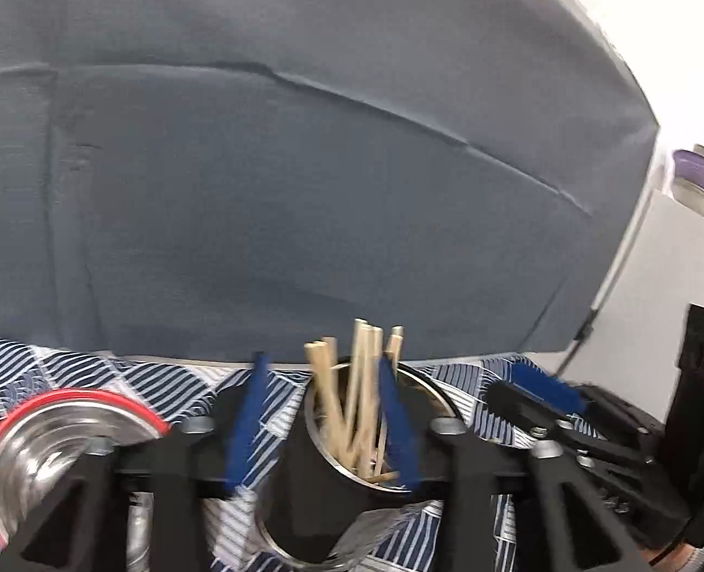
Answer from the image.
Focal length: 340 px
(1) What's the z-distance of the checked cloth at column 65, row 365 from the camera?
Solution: 0.260m
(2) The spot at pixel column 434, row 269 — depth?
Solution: 0.401m
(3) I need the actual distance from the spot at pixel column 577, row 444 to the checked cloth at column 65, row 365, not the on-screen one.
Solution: 0.440m
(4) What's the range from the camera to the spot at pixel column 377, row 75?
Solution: 0.254m
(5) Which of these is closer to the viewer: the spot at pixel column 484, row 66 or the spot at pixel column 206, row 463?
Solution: The spot at pixel column 206, row 463
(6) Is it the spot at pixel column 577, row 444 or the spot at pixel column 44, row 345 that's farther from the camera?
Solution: The spot at pixel column 44, row 345
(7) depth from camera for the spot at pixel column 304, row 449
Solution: 0.152m
